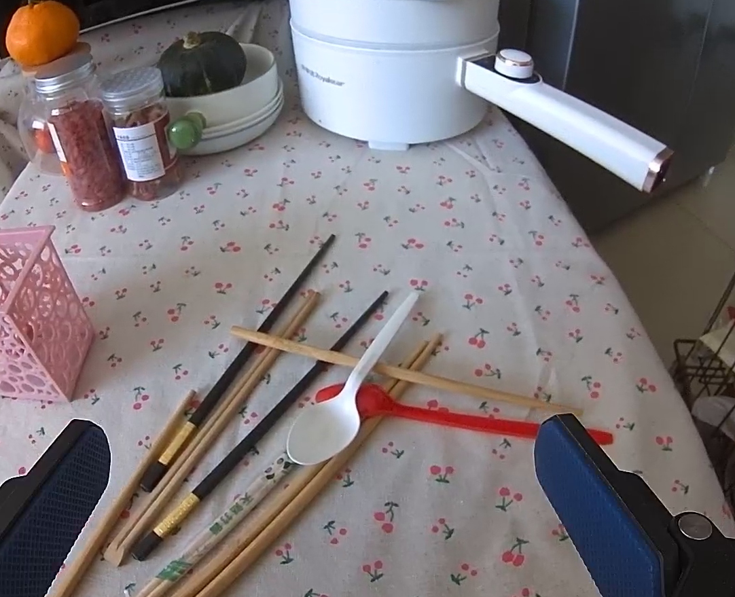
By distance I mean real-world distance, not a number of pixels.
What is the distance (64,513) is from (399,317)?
0.916 feet

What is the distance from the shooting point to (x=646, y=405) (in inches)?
11.80

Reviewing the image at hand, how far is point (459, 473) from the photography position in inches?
11.01

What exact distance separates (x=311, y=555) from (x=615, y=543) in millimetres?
206

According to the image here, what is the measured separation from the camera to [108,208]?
1.453ft

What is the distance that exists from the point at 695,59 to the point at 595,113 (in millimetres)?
604

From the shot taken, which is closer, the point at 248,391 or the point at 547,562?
the point at 547,562

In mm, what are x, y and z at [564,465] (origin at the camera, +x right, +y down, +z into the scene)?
(43, 37, 100)

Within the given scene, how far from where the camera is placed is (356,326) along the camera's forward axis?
0.353 metres

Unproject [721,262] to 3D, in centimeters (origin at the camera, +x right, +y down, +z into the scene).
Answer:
(77.1, -6.4, 89.2)

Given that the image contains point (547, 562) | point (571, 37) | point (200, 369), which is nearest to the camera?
point (547, 562)

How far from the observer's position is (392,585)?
0.233m

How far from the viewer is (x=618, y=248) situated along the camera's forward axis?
35.13 inches

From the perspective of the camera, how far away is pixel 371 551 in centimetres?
24.7

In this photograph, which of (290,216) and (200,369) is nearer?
(200,369)

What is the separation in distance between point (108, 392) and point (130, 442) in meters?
0.045

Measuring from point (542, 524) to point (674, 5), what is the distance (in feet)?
2.471

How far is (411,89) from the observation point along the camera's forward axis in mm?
450

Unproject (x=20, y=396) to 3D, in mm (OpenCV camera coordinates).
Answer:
(-248, 75, 295)

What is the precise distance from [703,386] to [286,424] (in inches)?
16.51

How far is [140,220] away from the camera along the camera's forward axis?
1.413 feet

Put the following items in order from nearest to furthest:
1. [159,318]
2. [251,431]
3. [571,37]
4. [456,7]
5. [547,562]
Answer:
[547,562]
[251,431]
[159,318]
[456,7]
[571,37]

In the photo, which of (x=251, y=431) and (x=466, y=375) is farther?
(x=466, y=375)
